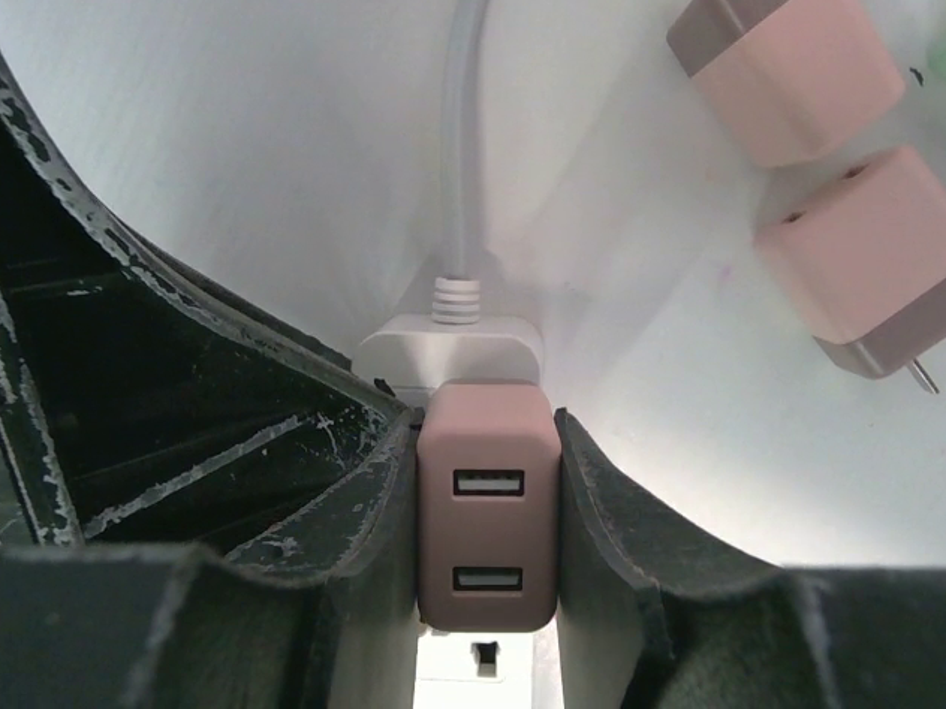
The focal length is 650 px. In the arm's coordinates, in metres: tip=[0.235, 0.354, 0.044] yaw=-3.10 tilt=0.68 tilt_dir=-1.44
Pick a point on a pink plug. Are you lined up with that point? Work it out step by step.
Pink plug: at (490, 446)
Where the gripper would land, going straight down: (491, 423)
Gap right in the image ≈ 0.002 m
Gap up in the image ≈ 0.008 m (as if seen from straight overhead; perspective puts the point's pixel below the landing spot)
Image right, in the arm's axes = (cos(yaw), sin(yaw)) = (cos(-3.10), sin(-3.10)) = (-0.999, -0.042)
Image up, in the arm's axes = (-sin(yaw), cos(yaw)) = (0.042, -0.999)
Move = gap right × image right + gap up × image up = 0.002 × (-0.999, -0.042) + 0.008 × (0.042, -0.999) = (-0.002, -0.008) m
Target = tip + move = (0.235, 0.354) + (-0.002, -0.008) = (0.233, 0.346) m
Distance to move = √((-0.002)² + (-0.008)²) = 0.008 m
Lined up (within 0.02 m)? 0.008 < 0.02, so yes
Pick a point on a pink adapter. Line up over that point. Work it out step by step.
Pink adapter: at (785, 59)
Where the gripper would land, going straight down: (491, 423)
Gap right in the image ≈ 0.060 m
Gap up in the image ≈ 0.079 m
Image right, in the arm's axes = (cos(yaw), sin(yaw)) = (cos(-3.10), sin(-3.10)) = (-0.999, -0.042)
Image up, in the arm's axes = (-sin(yaw), cos(yaw)) = (0.042, -0.999)
Move = gap right × image right + gap up × image up = 0.060 × (-0.999, -0.042) + 0.079 × (0.042, -0.999) = (-0.057, -0.081) m
Target = tip + move = (0.235, 0.354) + (-0.057, -0.081) = (0.178, 0.273) m
Distance to move = √((-0.057)² + (-0.081)²) = 0.099 m
Lined up before the move (within 0.02 m)? 0.099 ≥ 0.02, so no
